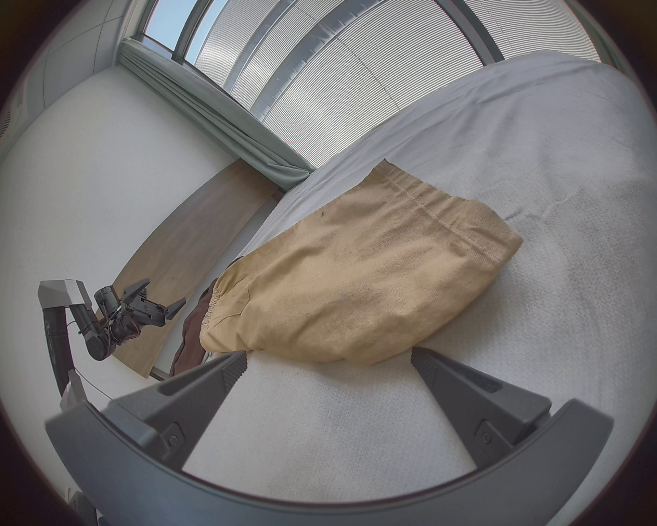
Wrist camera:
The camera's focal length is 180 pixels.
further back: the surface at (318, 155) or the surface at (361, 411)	the surface at (318, 155)
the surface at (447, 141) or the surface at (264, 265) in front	the surface at (447, 141)
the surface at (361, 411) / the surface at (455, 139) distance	30.6 cm
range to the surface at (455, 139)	17.4 cm
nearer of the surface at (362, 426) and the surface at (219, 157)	the surface at (362, 426)
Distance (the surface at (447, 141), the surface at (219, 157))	146.1 cm
